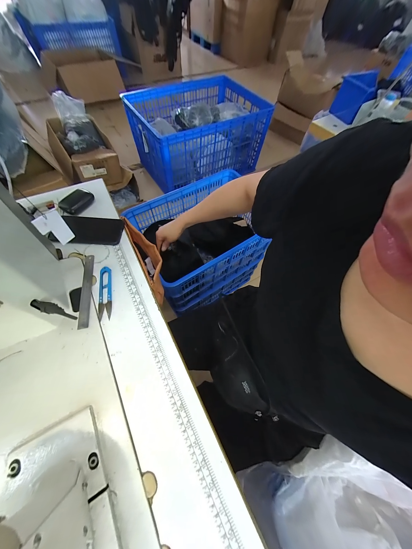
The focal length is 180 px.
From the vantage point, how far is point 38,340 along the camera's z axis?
0.311 meters

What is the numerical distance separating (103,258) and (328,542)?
703mm

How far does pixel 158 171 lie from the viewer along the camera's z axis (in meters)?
1.423

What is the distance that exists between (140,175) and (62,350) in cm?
190.0

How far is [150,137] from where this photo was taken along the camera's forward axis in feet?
4.061

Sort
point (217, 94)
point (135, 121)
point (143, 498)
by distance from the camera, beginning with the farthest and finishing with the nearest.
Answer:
point (217, 94)
point (135, 121)
point (143, 498)

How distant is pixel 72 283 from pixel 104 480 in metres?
0.326

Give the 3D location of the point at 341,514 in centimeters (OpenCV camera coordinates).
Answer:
(33.2, 58.6, 42.8)

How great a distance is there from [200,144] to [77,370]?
1.579 metres

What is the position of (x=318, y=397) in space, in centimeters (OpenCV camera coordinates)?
(13.5, 14.8, 21.1)

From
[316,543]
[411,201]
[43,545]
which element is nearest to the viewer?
[411,201]

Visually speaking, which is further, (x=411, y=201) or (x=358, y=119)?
(x=358, y=119)

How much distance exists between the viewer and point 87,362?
30.6 cm

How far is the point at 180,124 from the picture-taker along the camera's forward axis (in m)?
1.664

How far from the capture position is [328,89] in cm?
161.5

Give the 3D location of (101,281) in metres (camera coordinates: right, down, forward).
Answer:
(-0.224, 0.015, 0.377)

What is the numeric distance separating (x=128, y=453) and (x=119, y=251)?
1.203 ft

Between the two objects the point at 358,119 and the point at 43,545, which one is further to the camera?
the point at 358,119

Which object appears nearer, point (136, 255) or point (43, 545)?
point (43, 545)

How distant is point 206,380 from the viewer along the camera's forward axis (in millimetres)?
437

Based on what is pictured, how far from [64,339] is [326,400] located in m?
0.413

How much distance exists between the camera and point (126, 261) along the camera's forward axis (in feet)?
1.335

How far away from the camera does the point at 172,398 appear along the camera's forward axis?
0.292m
